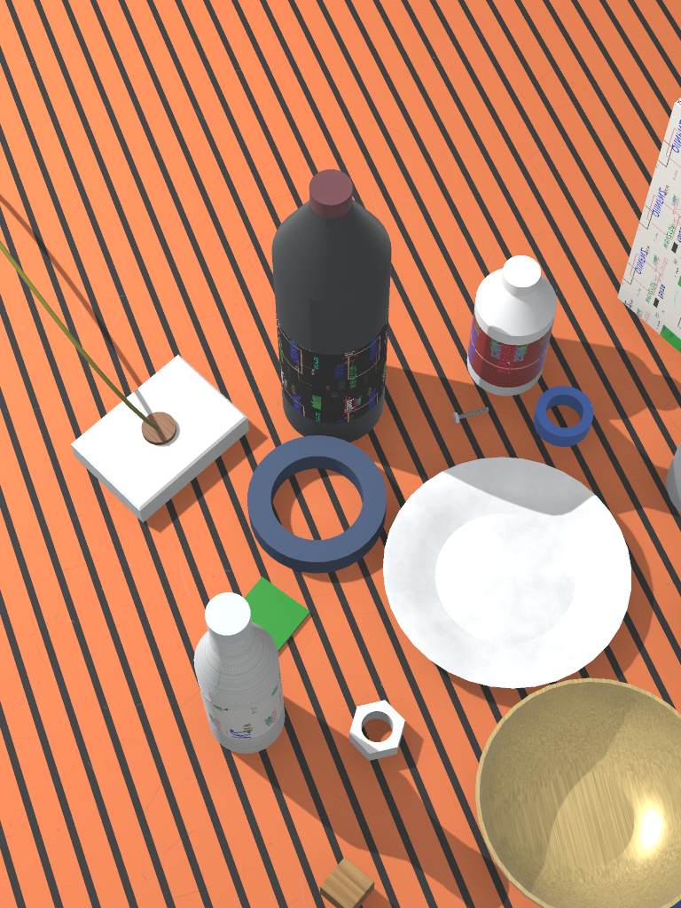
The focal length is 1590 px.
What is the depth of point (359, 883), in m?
1.166
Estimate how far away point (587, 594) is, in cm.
128.6
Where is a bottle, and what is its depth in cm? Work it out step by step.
Pixel: (511, 327)
Endpoints: (473, 317), (550, 333)
Apparent span = √((550 - 473)² + (333 - 317)²) = 79 px
True span ≈ 6.5 cm
Depth = focal length × true span / apparent span = 1590 × 6.5 / 79 = 130.8 cm
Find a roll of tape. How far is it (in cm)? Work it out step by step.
Pixel: (308, 458)
Endpoints: (247, 504), (386, 504)
Apparent span = 386 - 247 = 139 px
True span ≈ 11.3 cm
Depth = focal length × true span / apparent span = 1590 × 11.3 / 139 = 129.3 cm
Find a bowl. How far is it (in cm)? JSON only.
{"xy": [585, 796], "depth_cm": 121.8}
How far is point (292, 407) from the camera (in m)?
1.328
